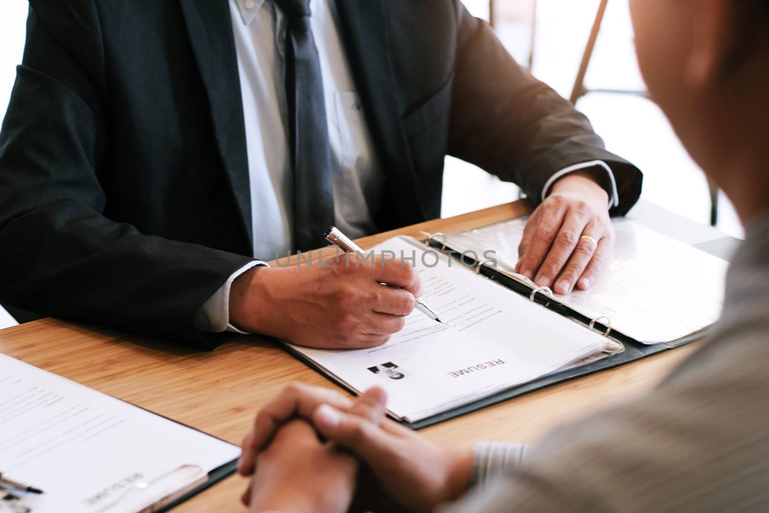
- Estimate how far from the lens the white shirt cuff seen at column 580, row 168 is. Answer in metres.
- 1.219m.
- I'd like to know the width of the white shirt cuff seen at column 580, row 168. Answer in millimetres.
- 75mm.
